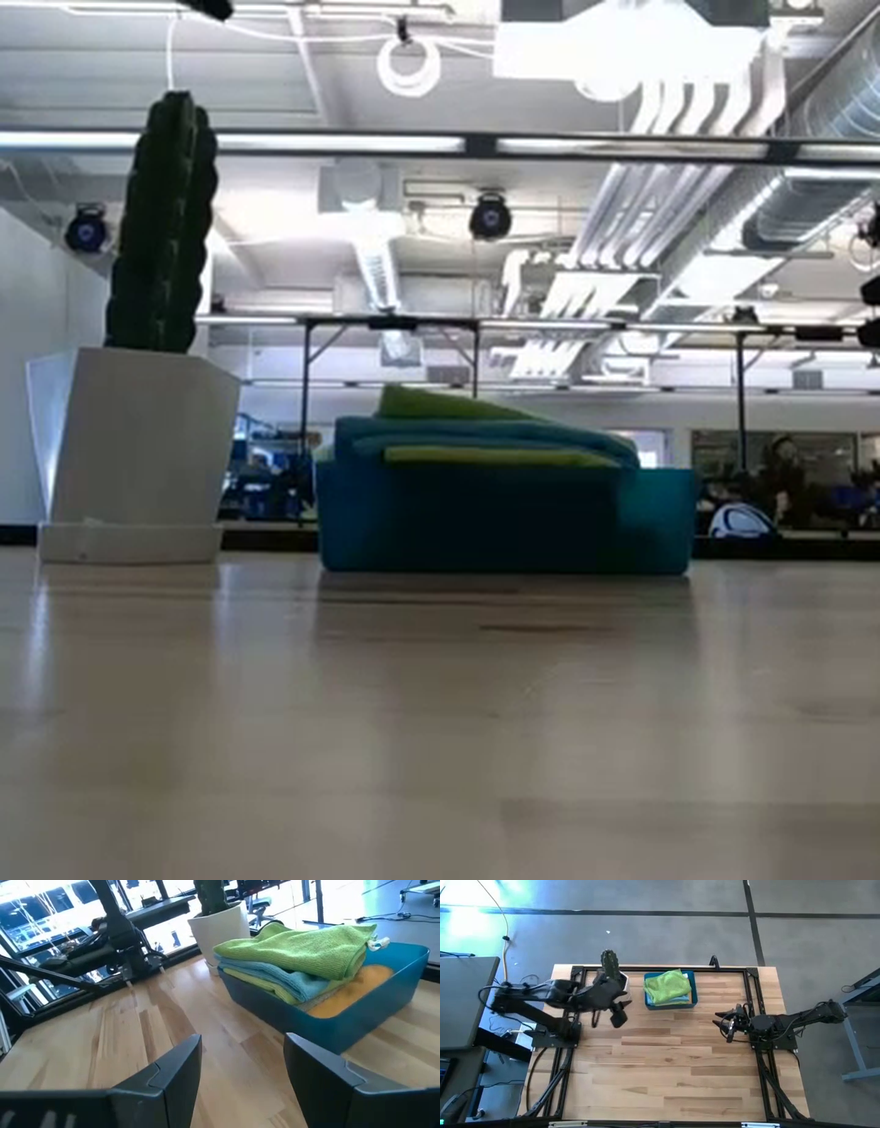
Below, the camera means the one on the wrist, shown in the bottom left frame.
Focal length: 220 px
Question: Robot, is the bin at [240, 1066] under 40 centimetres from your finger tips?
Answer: Yes.

